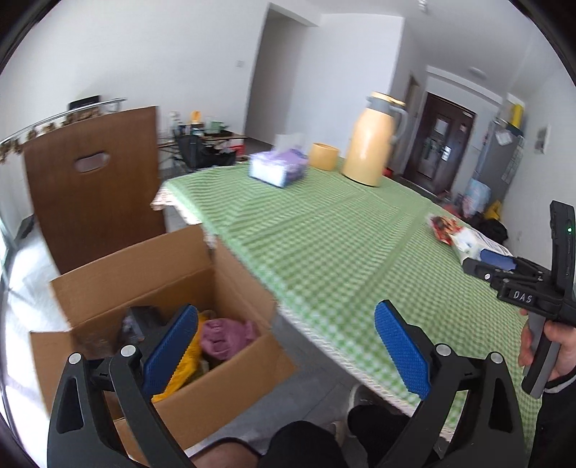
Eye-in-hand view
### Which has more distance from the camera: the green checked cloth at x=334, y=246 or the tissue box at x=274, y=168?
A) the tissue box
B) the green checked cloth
A

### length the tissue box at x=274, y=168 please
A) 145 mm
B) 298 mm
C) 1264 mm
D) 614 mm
A

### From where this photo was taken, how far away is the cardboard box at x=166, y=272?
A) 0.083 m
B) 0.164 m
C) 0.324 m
C

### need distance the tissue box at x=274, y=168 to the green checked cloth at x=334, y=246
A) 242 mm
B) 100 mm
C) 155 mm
A

